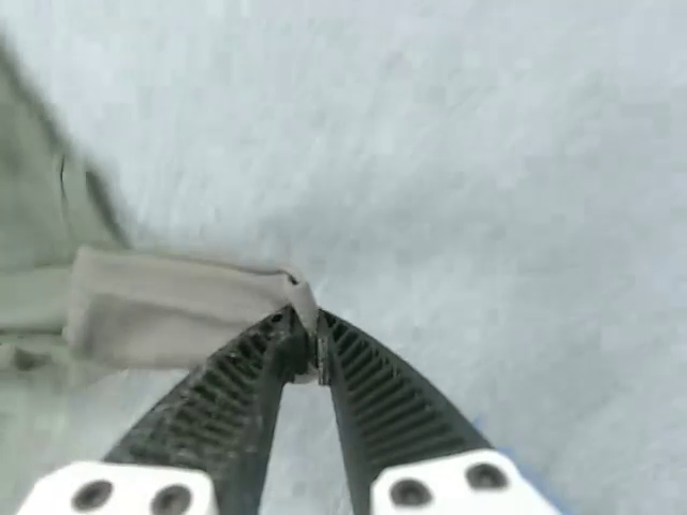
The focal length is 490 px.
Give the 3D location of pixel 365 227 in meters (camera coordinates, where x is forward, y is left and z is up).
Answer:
(0.318, -0.018, 0.015)

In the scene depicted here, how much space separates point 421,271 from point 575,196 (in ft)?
0.40

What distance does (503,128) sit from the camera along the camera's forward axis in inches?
13.09

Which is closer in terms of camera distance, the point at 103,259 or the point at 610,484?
the point at 103,259

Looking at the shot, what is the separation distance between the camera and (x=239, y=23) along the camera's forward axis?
32.1 centimetres

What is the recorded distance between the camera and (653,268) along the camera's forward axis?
33.6 centimetres

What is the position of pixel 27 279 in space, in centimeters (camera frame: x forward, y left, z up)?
(27.6, 17.5, -1.6)

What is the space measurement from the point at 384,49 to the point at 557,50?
0.12 m

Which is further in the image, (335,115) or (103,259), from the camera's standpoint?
(335,115)

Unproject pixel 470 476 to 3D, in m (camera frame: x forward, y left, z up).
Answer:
(0.079, -0.021, -0.037)

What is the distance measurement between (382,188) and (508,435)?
18.0 centimetres

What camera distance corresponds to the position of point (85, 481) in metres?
0.07

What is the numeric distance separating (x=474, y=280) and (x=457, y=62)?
0.487 feet

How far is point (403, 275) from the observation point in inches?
12.49

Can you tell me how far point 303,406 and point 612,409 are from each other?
0.21 meters

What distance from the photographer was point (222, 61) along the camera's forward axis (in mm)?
317

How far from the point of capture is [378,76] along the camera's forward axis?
327 millimetres

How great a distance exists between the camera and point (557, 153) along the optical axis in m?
0.34

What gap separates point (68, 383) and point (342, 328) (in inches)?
8.96

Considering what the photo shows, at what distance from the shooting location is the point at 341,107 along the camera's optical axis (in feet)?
1.06
